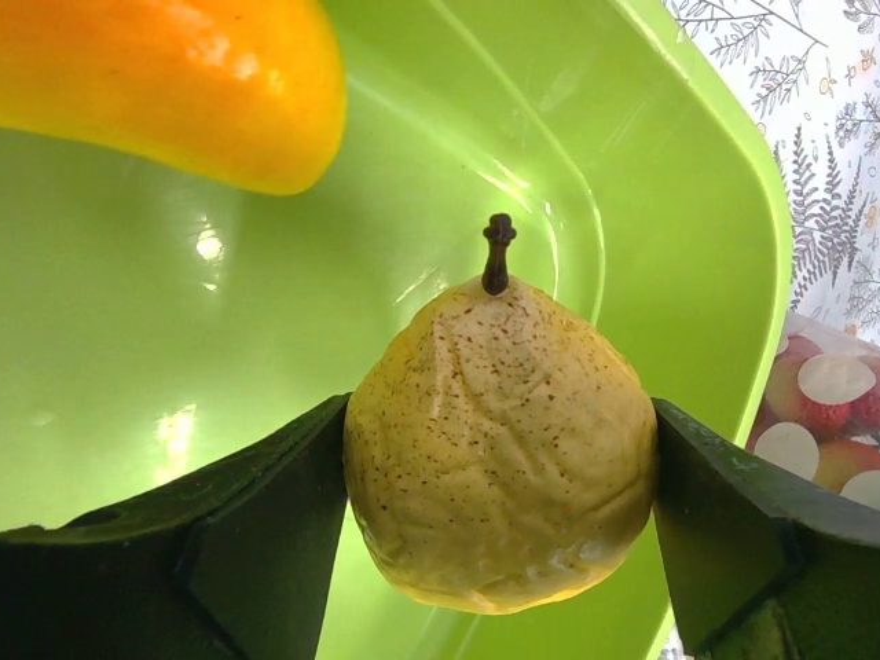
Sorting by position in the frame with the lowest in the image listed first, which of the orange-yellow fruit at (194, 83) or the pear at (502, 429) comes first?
The pear

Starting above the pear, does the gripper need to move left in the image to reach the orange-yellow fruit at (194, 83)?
Yes

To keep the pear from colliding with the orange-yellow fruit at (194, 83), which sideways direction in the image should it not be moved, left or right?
Left

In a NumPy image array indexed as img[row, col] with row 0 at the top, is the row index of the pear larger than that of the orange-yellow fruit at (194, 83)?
Yes

